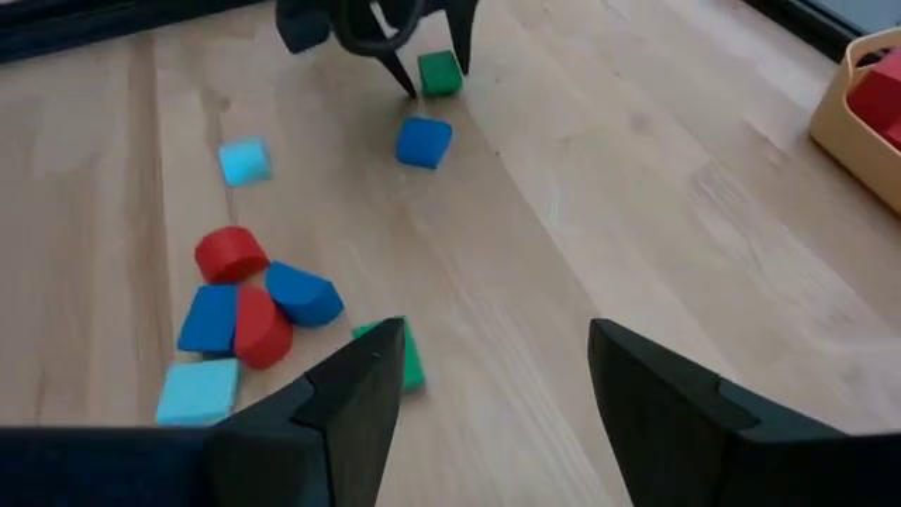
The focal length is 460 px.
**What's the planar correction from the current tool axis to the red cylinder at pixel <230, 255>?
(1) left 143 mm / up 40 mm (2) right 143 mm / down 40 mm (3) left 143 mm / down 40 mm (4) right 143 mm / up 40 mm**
(3) left 143 mm / down 40 mm

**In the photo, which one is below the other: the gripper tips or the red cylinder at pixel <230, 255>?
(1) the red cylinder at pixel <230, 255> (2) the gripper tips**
(2) the gripper tips

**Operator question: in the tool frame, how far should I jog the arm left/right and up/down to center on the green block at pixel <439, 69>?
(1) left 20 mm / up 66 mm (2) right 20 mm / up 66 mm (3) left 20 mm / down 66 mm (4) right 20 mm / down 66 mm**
(1) left 20 mm / up 66 mm

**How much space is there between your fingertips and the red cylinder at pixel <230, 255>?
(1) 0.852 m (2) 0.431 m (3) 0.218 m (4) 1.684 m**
(3) 0.218 m

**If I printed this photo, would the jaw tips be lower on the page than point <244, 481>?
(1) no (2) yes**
(1) no

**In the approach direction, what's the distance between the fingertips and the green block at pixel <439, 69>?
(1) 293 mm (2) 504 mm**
(1) 293 mm

